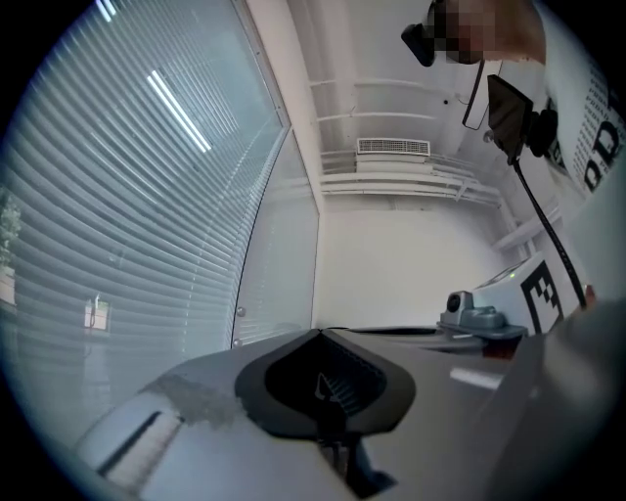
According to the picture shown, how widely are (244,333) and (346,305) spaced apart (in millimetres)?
1522

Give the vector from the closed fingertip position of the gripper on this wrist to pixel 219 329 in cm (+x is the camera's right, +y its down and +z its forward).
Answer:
(-30.7, 18.9, 27.3)

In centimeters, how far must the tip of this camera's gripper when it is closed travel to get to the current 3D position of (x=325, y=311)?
184.3

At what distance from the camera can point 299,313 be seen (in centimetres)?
115.3

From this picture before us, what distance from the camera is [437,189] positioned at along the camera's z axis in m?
1.830

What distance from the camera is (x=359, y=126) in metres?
1.768

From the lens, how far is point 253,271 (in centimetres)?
58.6

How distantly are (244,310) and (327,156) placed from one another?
236.5 centimetres

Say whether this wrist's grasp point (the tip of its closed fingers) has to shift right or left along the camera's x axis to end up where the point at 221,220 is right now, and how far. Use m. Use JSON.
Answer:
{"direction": "left", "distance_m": 0.308}

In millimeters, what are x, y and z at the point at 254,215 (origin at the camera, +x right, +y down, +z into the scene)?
(-259, -154, 593)

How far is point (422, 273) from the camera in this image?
71.50 inches

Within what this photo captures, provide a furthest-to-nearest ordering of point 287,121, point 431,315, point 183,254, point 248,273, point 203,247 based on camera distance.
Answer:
point 431,315
point 287,121
point 248,273
point 203,247
point 183,254

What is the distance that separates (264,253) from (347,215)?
6.162 ft

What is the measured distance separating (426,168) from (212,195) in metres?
2.493

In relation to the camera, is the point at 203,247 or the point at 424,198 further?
the point at 424,198

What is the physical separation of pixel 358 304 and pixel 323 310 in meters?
0.457

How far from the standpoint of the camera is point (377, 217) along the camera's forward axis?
2219 mm

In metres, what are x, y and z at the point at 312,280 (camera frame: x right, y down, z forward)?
(-0.034, 0.321, 1.632)

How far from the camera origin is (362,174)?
1.828m

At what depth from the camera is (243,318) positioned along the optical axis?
493 millimetres

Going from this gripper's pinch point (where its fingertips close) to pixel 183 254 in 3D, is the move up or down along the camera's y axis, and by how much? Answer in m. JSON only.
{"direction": "up", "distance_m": 0.046}

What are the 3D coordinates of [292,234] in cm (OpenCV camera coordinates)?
(-16.4, -12.7, 105.9)

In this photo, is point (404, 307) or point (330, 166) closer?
point (404, 307)

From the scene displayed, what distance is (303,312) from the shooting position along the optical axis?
1268mm

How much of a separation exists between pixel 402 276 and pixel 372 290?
0.479m

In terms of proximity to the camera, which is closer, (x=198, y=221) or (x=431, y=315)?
(x=198, y=221)

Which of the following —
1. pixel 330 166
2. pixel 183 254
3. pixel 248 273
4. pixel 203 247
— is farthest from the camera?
pixel 330 166
